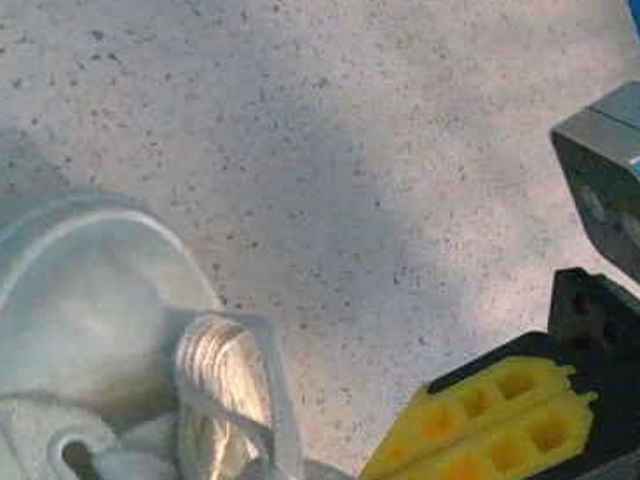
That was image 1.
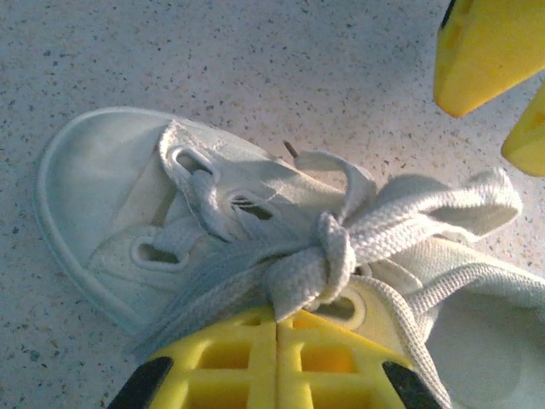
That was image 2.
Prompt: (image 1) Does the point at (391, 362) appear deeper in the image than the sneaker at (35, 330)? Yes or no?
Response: yes

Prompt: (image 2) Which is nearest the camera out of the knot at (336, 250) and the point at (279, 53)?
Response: the knot at (336, 250)

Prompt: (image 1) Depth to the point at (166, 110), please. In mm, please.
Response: 259 millimetres

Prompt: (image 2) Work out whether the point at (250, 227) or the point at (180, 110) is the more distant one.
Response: the point at (180, 110)

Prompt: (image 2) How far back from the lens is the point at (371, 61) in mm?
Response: 215 millimetres

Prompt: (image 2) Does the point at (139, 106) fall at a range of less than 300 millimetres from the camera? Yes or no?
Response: yes

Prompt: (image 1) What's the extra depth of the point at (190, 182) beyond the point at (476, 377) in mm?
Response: 71 millimetres

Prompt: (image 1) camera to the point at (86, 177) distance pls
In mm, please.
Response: 231 millimetres

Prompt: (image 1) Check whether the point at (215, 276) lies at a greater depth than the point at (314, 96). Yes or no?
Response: no

